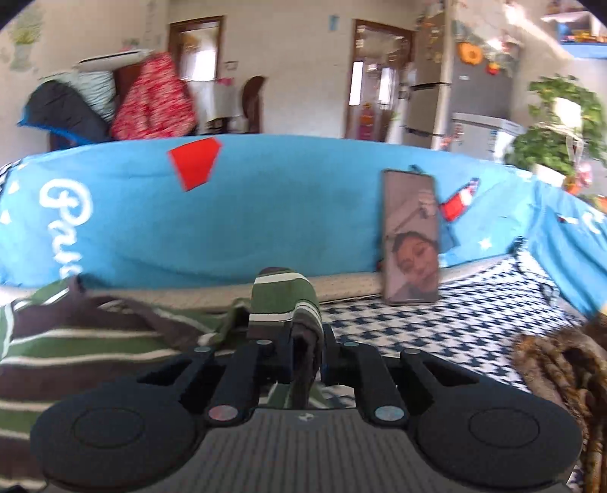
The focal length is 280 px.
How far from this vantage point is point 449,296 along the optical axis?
1.086 feet

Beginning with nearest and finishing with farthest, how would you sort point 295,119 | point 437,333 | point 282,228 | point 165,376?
point 165,376 < point 437,333 < point 282,228 < point 295,119

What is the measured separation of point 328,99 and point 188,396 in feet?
12.843

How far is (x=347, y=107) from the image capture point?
3363 mm

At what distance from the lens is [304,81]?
3.139 m

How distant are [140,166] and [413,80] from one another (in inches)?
90.00

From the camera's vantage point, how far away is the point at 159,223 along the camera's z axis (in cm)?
28.0

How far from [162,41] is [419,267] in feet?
11.096

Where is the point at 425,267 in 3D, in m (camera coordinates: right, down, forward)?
(0.144, 0.005, 0.318)

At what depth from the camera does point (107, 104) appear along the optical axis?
938 mm

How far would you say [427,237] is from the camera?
32.2 cm

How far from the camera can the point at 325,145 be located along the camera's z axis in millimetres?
312

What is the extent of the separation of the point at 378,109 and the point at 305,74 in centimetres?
160.7

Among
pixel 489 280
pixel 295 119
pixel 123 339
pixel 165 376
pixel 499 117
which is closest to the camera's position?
pixel 165 376

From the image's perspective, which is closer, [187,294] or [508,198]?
[187,294]

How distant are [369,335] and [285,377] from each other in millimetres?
197

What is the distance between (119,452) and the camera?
36 mm

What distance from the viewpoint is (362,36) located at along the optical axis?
301.2 cm

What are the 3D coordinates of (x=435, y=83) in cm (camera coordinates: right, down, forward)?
(85.8, -118.4, 144.0)

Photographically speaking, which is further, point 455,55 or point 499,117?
point 499,117

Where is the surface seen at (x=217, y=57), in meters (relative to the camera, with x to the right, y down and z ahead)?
(-1.184, -2.785, 2.951)

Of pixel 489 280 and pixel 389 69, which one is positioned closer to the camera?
pixel 489 280

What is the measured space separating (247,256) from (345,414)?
0.268 metres
